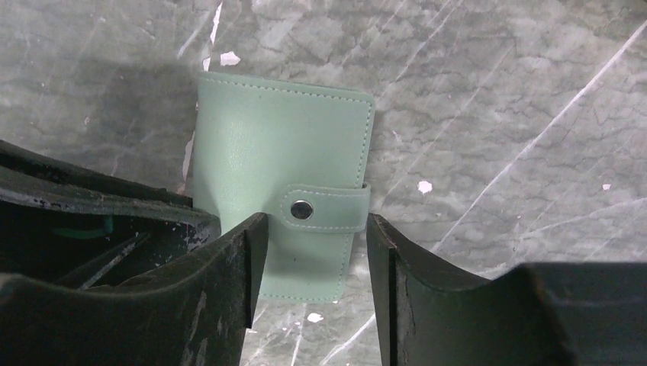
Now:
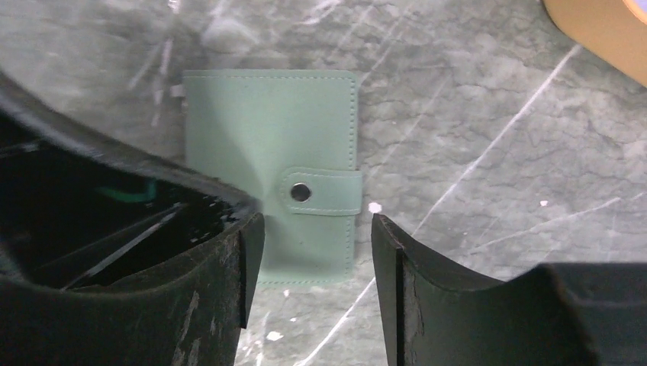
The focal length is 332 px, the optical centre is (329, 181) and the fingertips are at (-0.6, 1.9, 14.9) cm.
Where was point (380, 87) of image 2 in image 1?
[436, 57]
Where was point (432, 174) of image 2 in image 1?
[487, 153]
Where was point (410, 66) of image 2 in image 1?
[469, 35]
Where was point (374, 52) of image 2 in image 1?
[432, 20]
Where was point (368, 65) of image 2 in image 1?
[425, 34]
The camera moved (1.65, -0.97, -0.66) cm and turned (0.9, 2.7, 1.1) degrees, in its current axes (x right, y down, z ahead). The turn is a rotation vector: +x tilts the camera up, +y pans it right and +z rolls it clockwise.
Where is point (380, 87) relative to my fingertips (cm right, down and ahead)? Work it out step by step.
In image 1: (436, 57)
Lens distortion: small
Corrected for the turn = (436, 57) rotated by (-0.9, -2.7, -1.1) degrees = (416, 63)
Shift in x = 416 - 380 = 36 px
Pixels from centre = 416 - 329 = 87 px
Depth = (focal length * move right - pixels from centre * move ahead) / shift = (332 * 1.65 - 87 * (-0.66)) / 36 = (547.8 - (-57.42)) / 36 = 605.22 / 36 = 16.8 cm
Right of the camera = (x - centre x) * depth / focal length = (380 - 329) * 16.8 / 332 = 2.6 cm
Down from the camera = (y - centre y) * depth / focal length = (87 - 181) * 16.8 / 332 = -4.8 cm
Offset = (right, down, depth) - fingertips = (2.6, -4.8, 16.8) - (-0.6, 1.9, 14.9) = (3.2, -6.7, 1.9) cm
Between the fingers? no
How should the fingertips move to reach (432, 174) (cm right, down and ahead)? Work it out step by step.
In image 1: (487, 153)
Lens distortion: small
Corrected for the turn = (487, 153) rotated by (-0.9, -2.7, -1.1) degrees = (468, 156)
Shift in x = 468 - 432 = 36 px
Pixels from centre = 468 - 329 = 139 px
Depth = (focal length * move right - pixels from centre * move ahead) / shift = (332 * 1.65 - 139 * (-0.66)) / 36 = (547.8 - (-91.74)) / 36 = 639.54 / 36 = 17.8 cm
Right of the camera = (x - centre x) * depth / focal length = (432 - 329) * 17.8 / 332 = 5.5 cm
Down from the camera = (y - centre y) * depth / focal length = (174 - 181) * 17.8 / 332 = -0.4 cm
Offset = (right, down, depth) - fingertips = (5.5, -0.4, 17.8) - (-0.6, 1.9, 14.9) = (6.1, -2.3, 2.9) cm
Between the fingers? no
